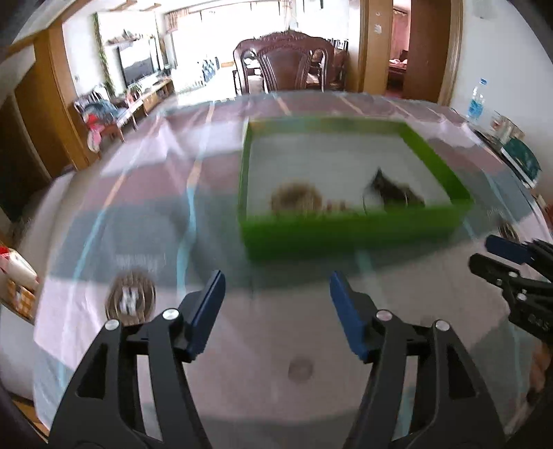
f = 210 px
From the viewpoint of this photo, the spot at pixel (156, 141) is 17.6 in away.
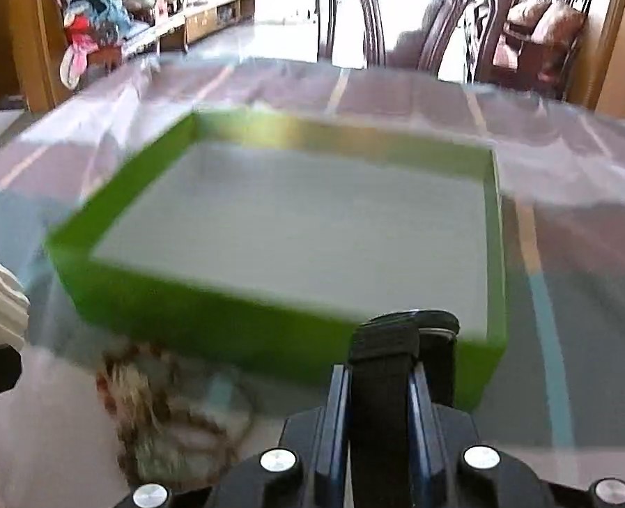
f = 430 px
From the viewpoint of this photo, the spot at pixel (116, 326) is 10.6 in away.
